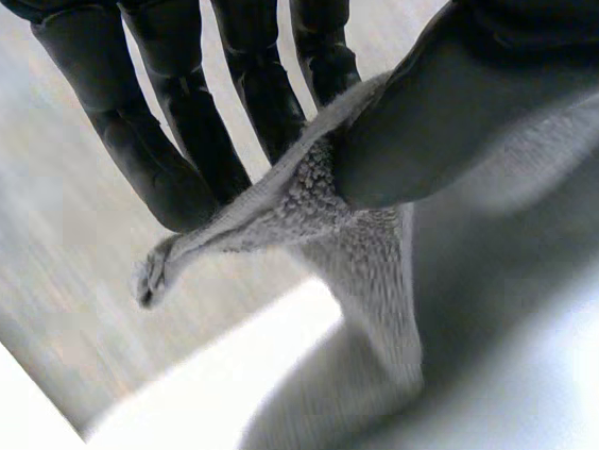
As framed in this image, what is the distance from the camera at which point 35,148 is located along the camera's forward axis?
590 mm

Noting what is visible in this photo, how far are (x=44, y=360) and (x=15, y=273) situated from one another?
0.452ft

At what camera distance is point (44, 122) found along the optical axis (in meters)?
0.588

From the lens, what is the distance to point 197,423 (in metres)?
0.518

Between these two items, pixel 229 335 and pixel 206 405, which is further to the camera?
pixel 229 335

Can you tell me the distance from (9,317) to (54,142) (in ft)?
0.871

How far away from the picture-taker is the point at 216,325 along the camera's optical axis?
0.682 meters

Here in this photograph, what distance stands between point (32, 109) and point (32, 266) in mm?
225

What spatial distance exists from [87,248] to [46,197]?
0.092m

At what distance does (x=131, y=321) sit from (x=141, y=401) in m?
0.123

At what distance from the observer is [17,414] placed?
1.778 feet

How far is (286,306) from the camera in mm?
678

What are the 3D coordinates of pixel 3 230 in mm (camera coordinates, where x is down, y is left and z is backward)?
(8, 422, -592)

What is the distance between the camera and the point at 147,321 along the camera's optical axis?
655 mm

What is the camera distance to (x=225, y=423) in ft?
1.643

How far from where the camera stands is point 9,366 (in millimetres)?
583

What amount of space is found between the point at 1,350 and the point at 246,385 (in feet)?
1.179

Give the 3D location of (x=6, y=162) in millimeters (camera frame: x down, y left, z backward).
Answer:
(-88, 411, -584)

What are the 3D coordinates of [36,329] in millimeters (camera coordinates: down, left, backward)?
(156, 393, -618)

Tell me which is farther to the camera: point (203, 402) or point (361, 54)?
point (361, 54)
